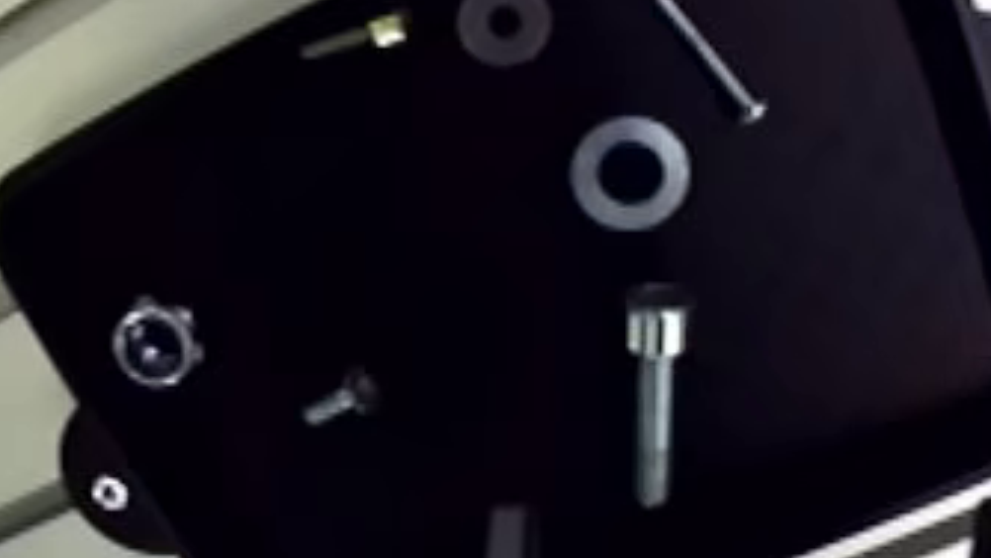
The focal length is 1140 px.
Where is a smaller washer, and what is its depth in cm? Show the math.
Pixel: (633, 132)
Edges: (571, 173), (689, 173)
Span in the image = 689 - 571 = 118 px
Real span ~ 2.4 cm
Depth = focal length * real span / span in the image = 1140 * 2.4 / 118 = 23.2 cm
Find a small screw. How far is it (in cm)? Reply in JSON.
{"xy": [752, 108], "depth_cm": 21.5}
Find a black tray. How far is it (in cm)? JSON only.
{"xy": [315, 197], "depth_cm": 22.5}
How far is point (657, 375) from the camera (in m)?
0.235
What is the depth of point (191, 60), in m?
0.215
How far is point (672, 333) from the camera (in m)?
0.229
